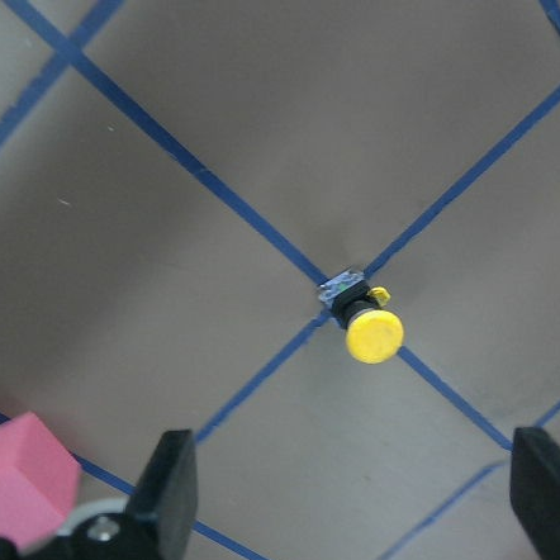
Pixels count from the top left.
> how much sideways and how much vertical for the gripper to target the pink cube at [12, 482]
left by 8.3 in / down by 4.9 in
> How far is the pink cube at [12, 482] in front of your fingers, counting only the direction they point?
8.0 in
